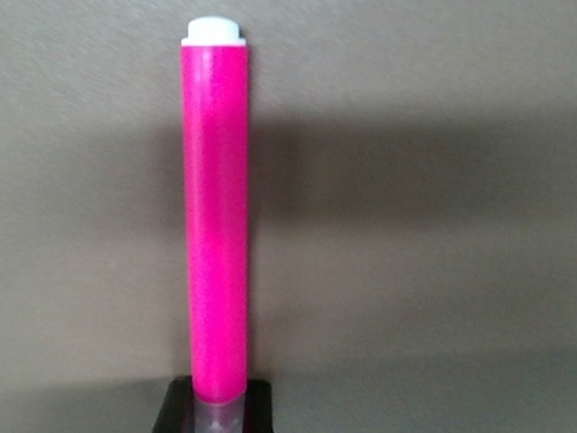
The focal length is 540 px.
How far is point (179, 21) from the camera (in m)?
0.13
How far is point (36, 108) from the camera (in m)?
0.14
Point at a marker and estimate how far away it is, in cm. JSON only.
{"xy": [215, 50], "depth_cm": 11.5}
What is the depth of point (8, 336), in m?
0.16
